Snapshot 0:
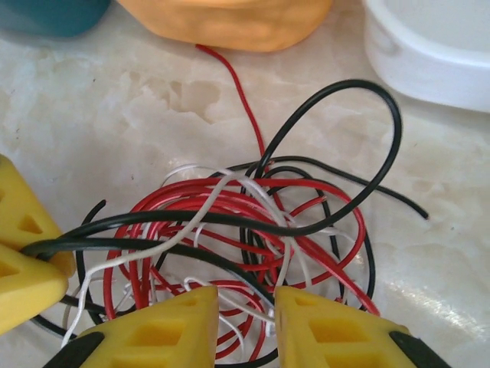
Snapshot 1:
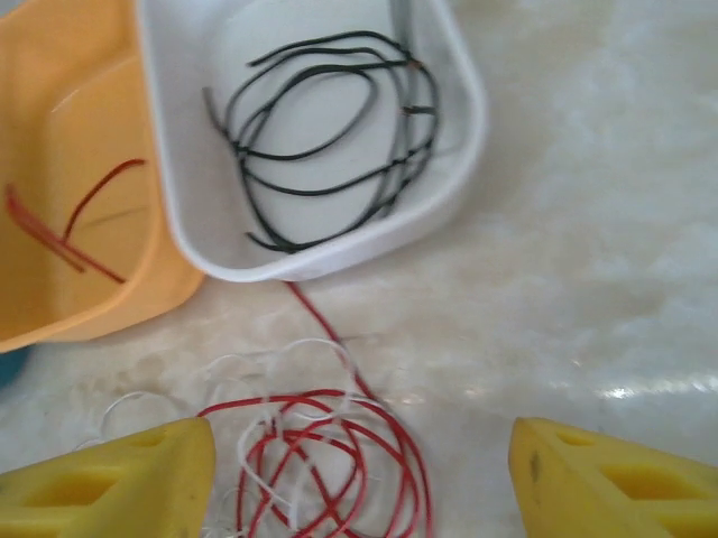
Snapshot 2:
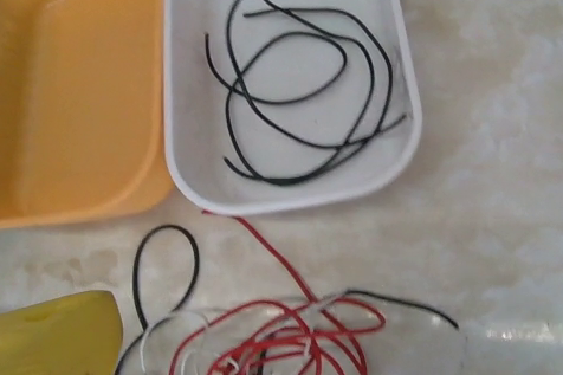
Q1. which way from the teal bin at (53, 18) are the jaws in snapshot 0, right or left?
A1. right

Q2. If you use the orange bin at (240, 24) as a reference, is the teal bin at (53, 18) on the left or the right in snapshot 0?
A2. left

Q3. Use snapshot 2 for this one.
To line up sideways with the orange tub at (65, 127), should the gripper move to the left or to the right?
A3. left

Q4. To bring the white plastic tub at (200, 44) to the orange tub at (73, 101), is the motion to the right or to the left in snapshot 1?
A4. left

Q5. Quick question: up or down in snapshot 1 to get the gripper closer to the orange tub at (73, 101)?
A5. up

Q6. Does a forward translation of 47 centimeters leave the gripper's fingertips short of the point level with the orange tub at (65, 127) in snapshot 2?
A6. No

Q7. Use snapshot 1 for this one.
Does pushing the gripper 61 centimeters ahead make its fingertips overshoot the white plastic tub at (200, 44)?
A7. Yes

